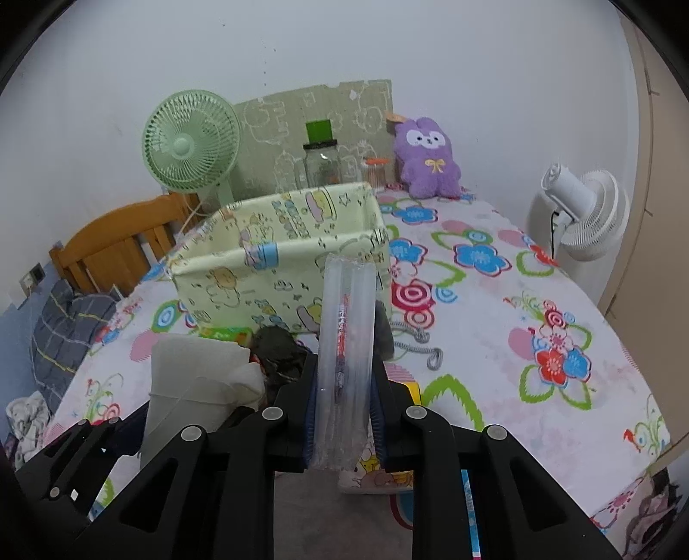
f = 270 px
Operator: Tell me how far into the scene the soft pale-green cartoon bin at column 276, row 267 sits, measured from the camera. In millimeters, please.
Robot: 203 millimeters
Operator: Compute the depth of the spot at pixel column 402, row 169 in camera coordinates. In millimeters, please.
Robot: 576 millimeters
Operator: Estimate the camera's range to the flower-print tablecloth at column 495, row 310. In millimeters, please.
Robot: 240 millimeters
